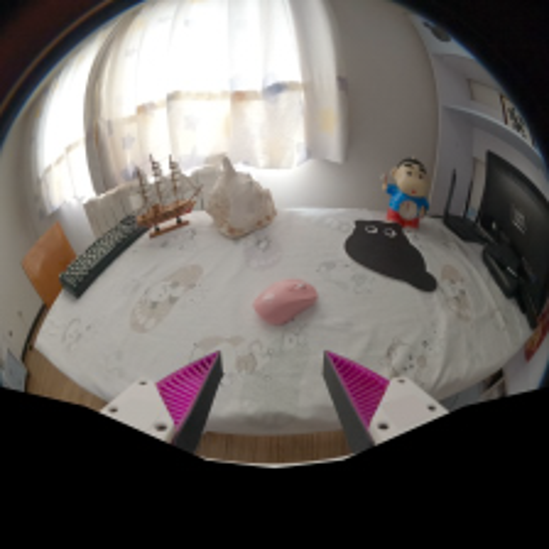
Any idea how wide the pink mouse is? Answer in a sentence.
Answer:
The span of the pink mouse from edge to edge is 0.055 metres.
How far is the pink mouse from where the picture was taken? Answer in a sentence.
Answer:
Seen from the camera, the pink mouse lies at a depth of 0.332 metres.
